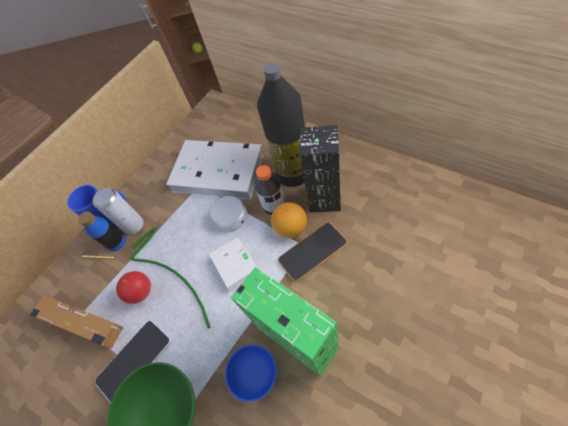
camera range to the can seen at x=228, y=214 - 82.8 centimetres
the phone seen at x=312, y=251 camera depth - 77.9 centimetres
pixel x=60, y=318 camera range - 75.5 centimetres
